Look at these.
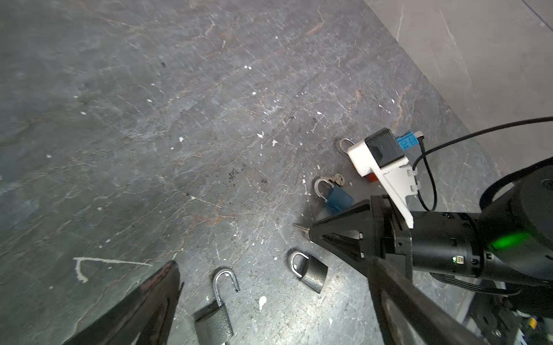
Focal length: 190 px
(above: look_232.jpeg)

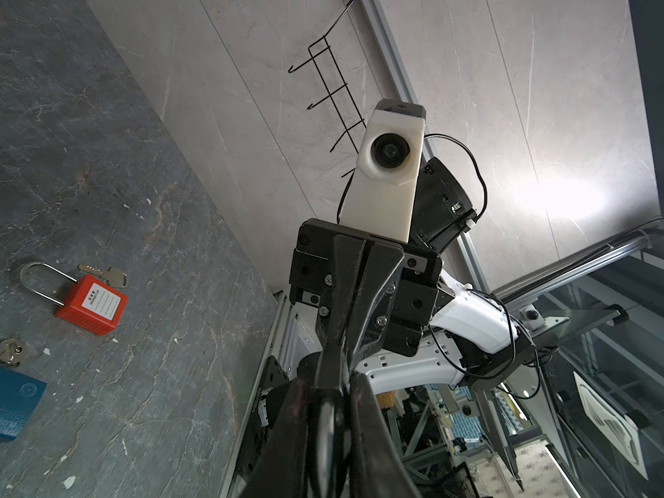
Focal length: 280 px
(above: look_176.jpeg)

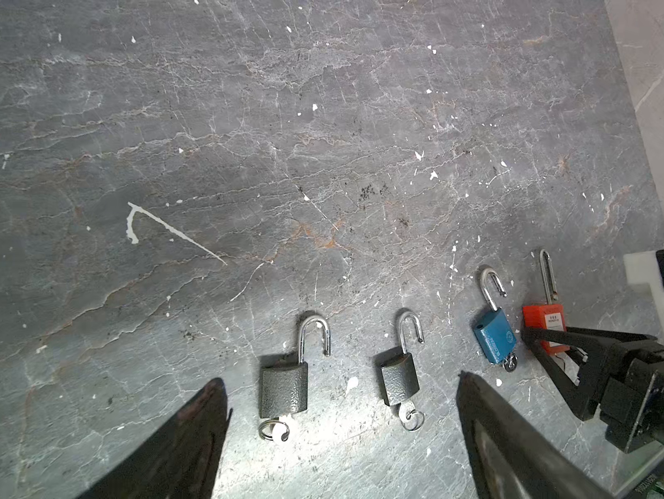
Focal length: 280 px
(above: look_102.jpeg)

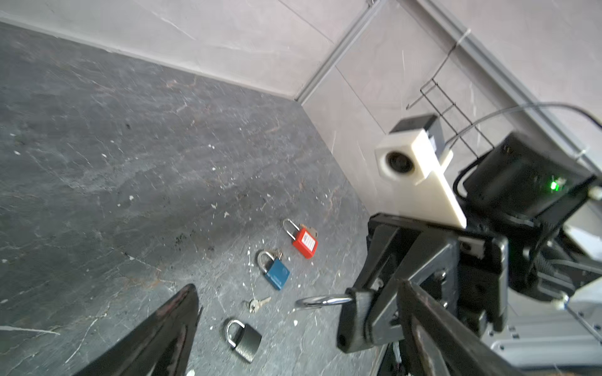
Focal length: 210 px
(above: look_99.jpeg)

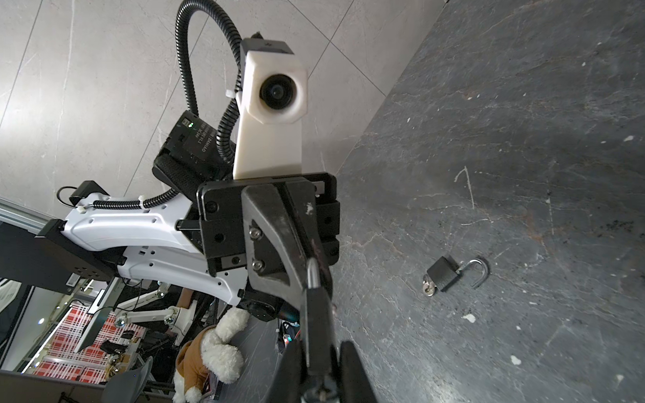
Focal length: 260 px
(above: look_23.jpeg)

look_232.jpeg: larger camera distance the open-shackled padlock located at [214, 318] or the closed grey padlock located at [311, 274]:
closed grey padlock
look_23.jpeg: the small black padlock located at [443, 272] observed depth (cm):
31.8
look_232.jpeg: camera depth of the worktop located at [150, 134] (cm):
25.2
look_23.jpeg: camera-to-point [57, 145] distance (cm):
59.0
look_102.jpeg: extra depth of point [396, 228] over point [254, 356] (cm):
5.4
